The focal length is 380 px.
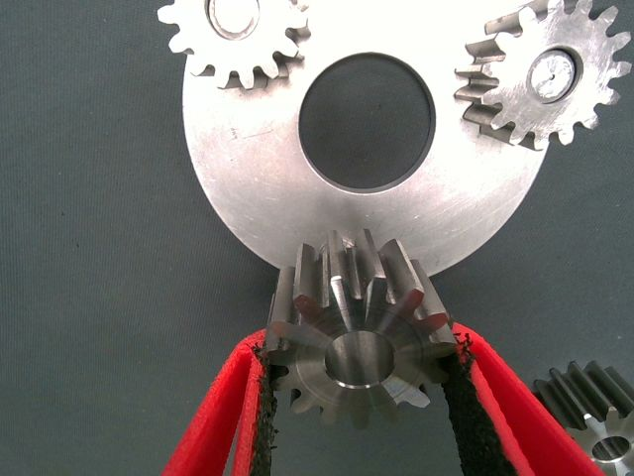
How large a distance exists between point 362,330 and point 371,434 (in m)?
0.157

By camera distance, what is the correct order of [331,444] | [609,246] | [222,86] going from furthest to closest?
[331,444]
[609,246]
[222,86]

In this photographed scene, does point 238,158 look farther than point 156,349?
No

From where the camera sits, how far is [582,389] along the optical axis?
181 mm

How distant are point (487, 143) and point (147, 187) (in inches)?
5.37

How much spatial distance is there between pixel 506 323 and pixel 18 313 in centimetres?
23.3

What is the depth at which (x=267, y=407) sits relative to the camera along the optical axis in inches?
3.01

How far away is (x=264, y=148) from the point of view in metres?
0.143

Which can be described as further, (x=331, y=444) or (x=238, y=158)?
(x=331, y=444)

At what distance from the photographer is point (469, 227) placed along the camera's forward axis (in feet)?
0.506

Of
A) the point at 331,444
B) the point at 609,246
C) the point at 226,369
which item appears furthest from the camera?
the point at 331,444

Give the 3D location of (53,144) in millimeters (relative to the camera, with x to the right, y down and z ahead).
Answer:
(-108, -35, 151)

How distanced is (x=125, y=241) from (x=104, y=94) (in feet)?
0.200

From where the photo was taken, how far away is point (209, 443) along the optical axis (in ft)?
0.210

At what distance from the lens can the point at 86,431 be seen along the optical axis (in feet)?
0.687

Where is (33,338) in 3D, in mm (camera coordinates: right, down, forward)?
(-143, 52, 185)

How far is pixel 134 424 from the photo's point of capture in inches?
8.16

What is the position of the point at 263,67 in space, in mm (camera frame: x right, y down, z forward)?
(-17, -47, 109)

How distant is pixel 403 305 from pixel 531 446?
0.032 meters

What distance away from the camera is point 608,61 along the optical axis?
10.7cm

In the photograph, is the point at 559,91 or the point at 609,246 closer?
the point at 559,91

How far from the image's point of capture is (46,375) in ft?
0.636

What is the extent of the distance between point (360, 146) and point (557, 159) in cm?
7.9
